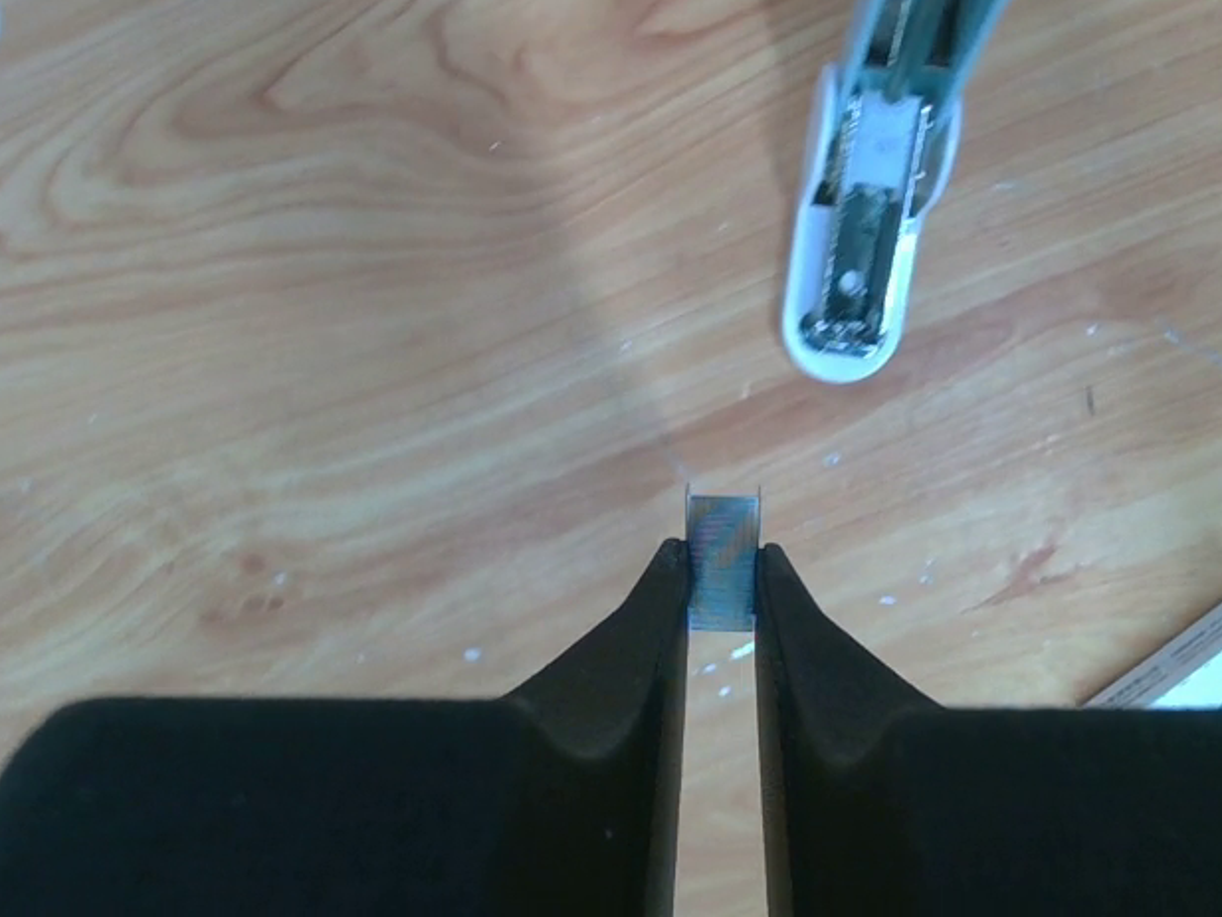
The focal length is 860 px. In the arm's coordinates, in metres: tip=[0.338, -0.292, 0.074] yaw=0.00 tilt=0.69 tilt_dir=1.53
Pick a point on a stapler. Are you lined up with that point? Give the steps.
Stapler: pixel (929, 6)
Going straight down, the gripper lands at: (717, 478)
Gap right in the image ≈ 0.035 m
Gap up in the image ≈ 0.095 m
Image right, in the arm's axes = (cos(yaw), sin(yaw)) = (cos(0.00), sin(0.00)) = (1.000, 0.000)
Image up, in the arm's axes = (-sin(yaw), cos(yaw)) = (0.000, 1.000)
Move = gap right * image right + gap up * image up = 0.035 * (1.000, 0.000) + 0.095 * (0.000, 1.000) = (0.035, 0.095) m
New position = tip + move = (0.338, -0.292) + (0.035, 0.095) = (0.373, -0.197) m
Distance to move = sqrt(0.035^2 + 0.095^2) = 0.101 m
Lined up (within 0.02 m)? 0.101 >= 0.02, so no
